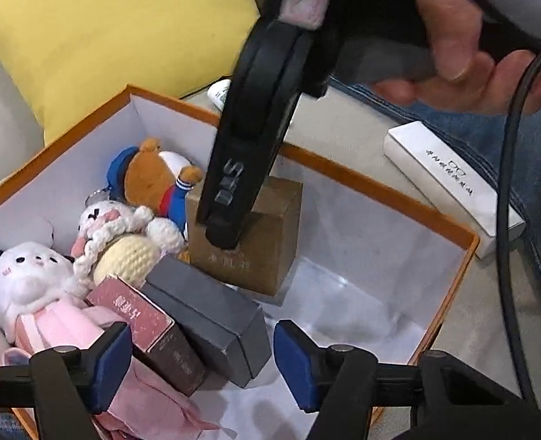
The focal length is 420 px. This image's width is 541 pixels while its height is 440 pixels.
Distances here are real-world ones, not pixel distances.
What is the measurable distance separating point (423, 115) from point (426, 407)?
39.4cm

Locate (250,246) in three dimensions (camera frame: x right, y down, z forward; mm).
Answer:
(-11, 15, 238)

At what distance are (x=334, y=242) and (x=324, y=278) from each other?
38 mm

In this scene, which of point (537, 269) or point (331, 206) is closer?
point (331, 206)

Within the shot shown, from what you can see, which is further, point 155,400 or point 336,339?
point 336,339

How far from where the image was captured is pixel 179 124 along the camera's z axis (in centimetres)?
31.5

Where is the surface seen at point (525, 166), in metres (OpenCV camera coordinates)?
(0.227, -0.047, 0.323)

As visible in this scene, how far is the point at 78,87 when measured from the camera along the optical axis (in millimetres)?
449

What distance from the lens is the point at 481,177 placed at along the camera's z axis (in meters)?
0.362

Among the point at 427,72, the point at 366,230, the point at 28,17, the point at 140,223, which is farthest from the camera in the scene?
the point at 28,17

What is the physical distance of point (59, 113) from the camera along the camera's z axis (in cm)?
44.4

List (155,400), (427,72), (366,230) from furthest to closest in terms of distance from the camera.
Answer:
(366,230) > (155,400) > (427,72)

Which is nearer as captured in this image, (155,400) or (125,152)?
(155,400)

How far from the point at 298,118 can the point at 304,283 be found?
234 millimetres

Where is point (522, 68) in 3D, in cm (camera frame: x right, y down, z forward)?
(8.7, -5.0, 11.8)

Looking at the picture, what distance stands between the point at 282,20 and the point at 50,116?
0.433m

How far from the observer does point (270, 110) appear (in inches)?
4.78

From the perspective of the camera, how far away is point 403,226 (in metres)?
0.229

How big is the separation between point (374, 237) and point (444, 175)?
0.487ft

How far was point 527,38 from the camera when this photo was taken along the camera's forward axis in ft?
0.368

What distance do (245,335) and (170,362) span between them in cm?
4.5

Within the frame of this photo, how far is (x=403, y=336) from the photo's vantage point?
0.895ft

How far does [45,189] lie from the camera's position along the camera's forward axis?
300 millimetres
